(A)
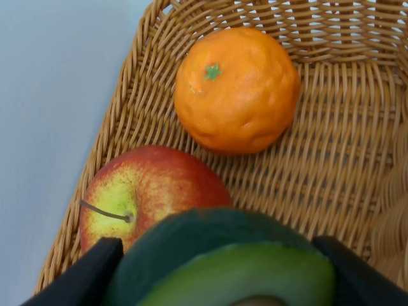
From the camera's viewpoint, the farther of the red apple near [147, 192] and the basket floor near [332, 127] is the basket floor.
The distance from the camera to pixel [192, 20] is 239 mm.
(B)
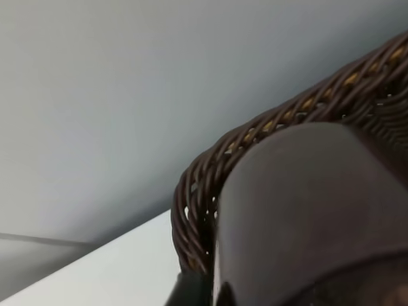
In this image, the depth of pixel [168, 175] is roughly 351 mm.
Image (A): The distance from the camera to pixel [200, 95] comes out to 190 mm.
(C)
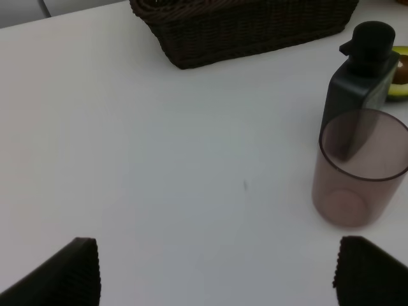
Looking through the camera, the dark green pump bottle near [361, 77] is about 341 mm away.
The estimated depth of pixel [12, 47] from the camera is 555 mm.
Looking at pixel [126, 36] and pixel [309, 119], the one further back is pixel [126, 36].
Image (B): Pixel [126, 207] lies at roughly 371 mm from the camera.
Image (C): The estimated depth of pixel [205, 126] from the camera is 446 mm.
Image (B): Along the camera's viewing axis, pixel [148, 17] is 229 mm out.
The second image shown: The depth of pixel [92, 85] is 254 mm.
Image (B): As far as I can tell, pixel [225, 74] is 278 mm from the camera.
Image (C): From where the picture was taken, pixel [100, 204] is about 396 mm away.
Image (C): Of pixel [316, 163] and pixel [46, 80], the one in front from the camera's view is pixel [316, 163].
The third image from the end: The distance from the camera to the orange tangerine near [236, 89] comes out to 181 mm.
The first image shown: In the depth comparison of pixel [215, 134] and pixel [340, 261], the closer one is pixel [340, 261].
